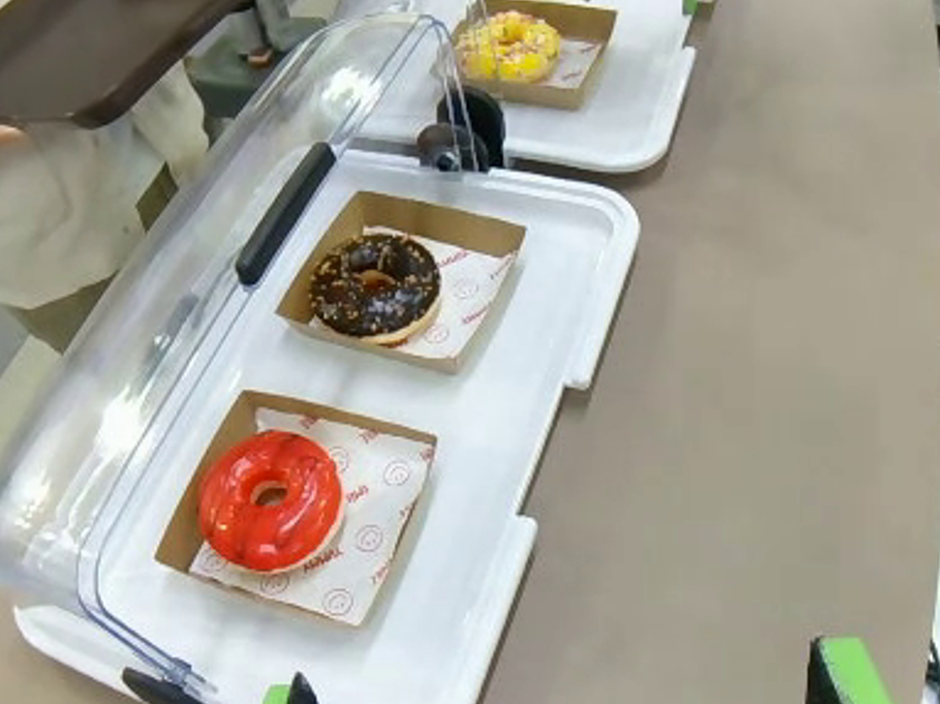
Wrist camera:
what depth is the red donut @ (x=271, y=506) at
Use cm. 51.9cm
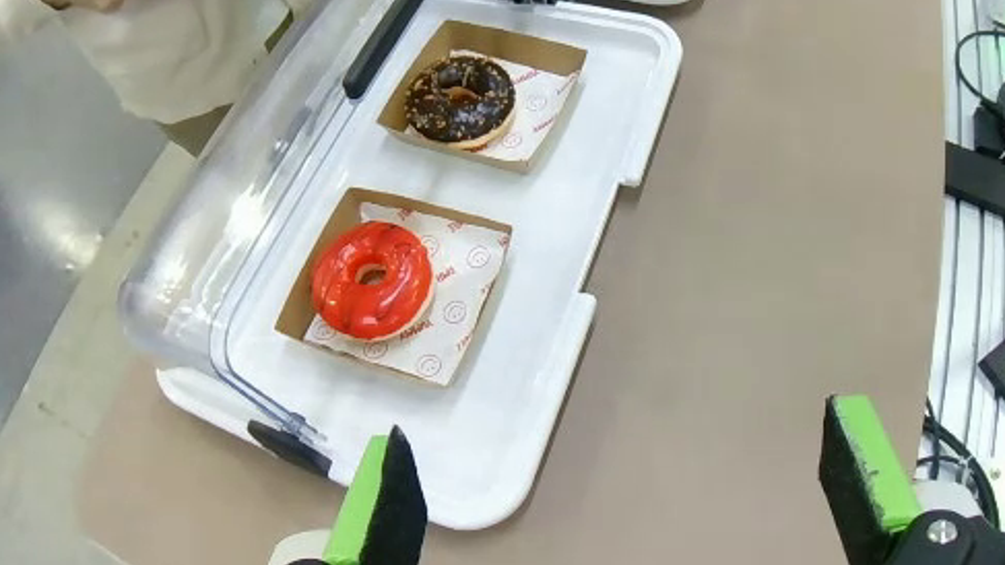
what depth is the red donut @ (x=372, y=283) at
Use cm. 53.1cm
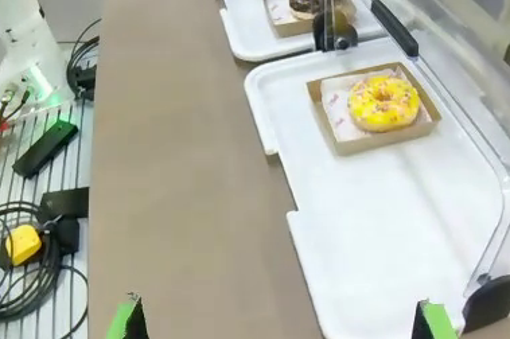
what depth is the cardboard tray @ (x=420, y=129) at
Use cm. 58.4cm
